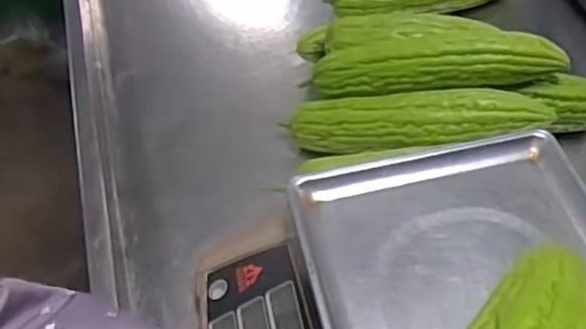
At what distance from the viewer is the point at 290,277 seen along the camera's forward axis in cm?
53.0

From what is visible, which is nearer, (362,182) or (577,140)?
(362,182)

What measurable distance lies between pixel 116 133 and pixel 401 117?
0.327m

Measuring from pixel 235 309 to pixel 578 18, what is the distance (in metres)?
0.624

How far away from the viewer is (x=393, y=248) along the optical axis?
497 mm

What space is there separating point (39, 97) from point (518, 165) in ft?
5.341

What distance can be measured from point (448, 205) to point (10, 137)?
1.623 metres

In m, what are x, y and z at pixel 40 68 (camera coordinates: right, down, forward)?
(-0.736, -0.281, 1.899)

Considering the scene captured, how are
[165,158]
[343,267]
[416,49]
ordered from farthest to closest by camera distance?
[165,158]
[416,49]
[343,267]

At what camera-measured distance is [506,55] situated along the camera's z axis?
0.631 m

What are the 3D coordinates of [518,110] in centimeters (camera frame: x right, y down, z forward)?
(22.7, -5.4, 62.9)

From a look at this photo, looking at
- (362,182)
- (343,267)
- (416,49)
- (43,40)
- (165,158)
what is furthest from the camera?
(43,40)

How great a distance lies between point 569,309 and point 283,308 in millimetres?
279

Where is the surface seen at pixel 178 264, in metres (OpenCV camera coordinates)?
(-0.111, 0.098, 0.623)

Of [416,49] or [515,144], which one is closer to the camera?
[515,144]

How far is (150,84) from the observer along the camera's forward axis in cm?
79.3

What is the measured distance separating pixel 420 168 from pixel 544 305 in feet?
0.880

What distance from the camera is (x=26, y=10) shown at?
6.334 ft

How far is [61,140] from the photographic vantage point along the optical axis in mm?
1812

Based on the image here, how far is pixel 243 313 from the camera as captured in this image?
53.2 cm

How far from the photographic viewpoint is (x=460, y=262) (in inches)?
19.26

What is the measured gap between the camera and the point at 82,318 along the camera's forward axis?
1.051 ft

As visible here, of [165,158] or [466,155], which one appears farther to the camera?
[165,158]
